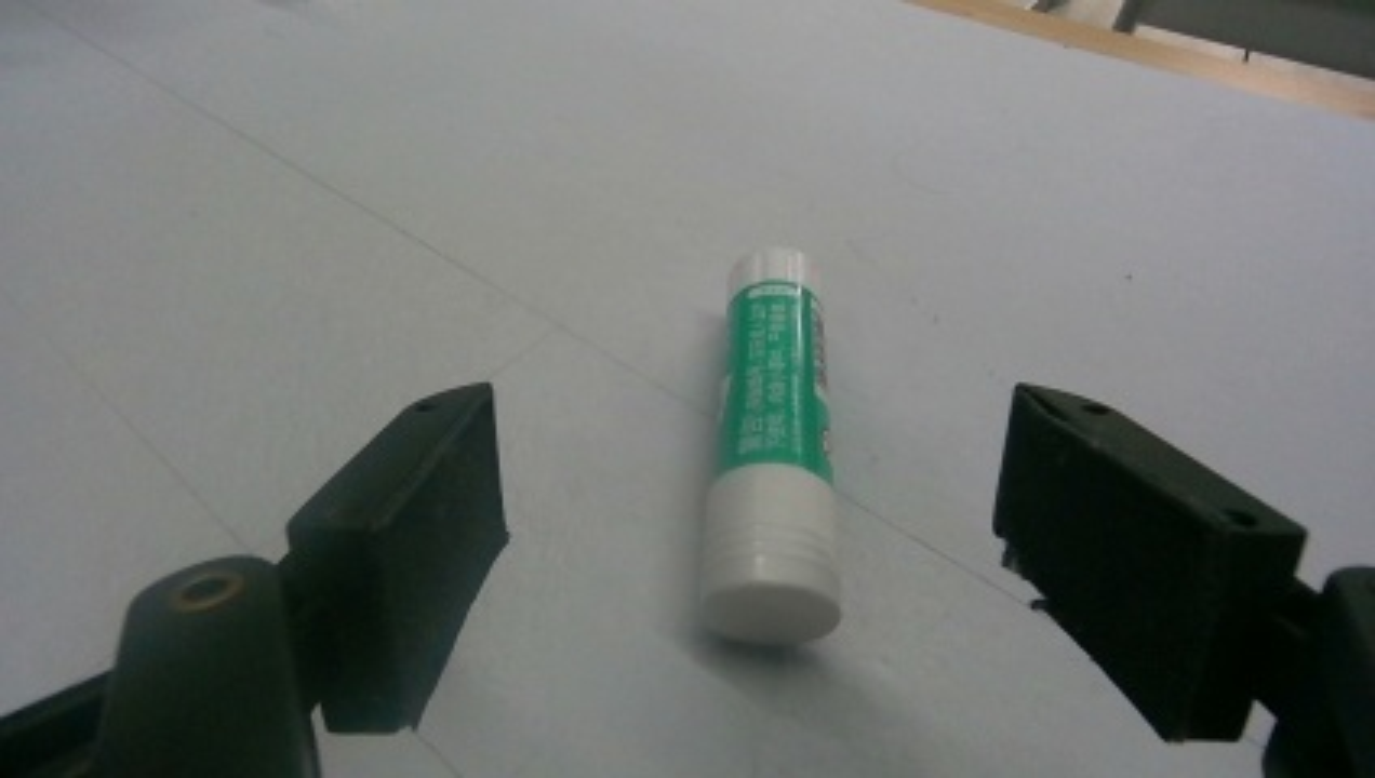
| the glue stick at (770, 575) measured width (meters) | 0.022 |
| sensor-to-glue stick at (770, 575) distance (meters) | 0.124 |
